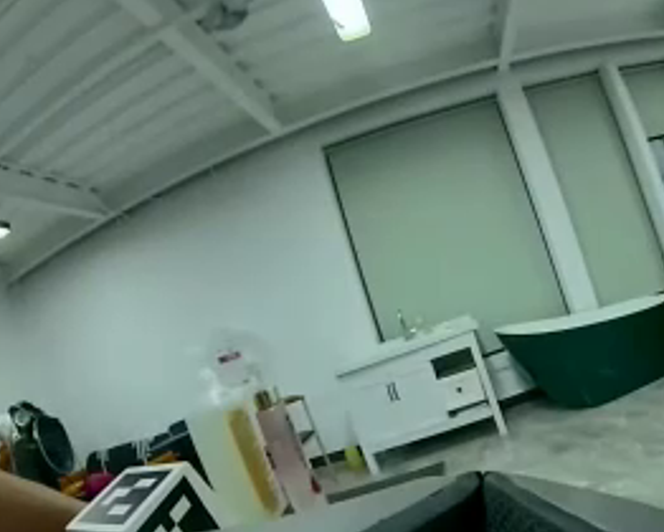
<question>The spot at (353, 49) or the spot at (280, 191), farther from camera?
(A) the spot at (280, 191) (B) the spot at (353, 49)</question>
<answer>A</answer>
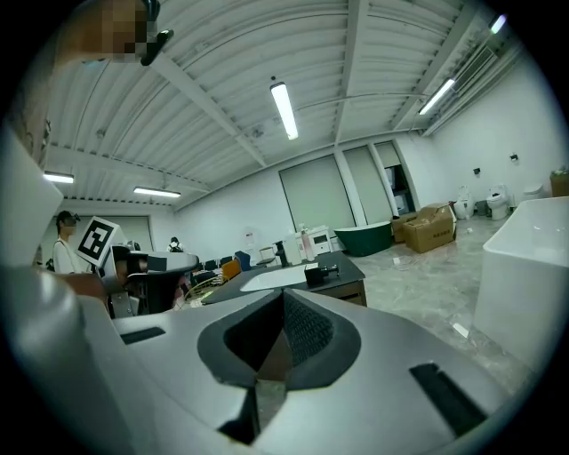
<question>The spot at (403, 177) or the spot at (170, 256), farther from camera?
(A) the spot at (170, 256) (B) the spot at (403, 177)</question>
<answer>B</answer>
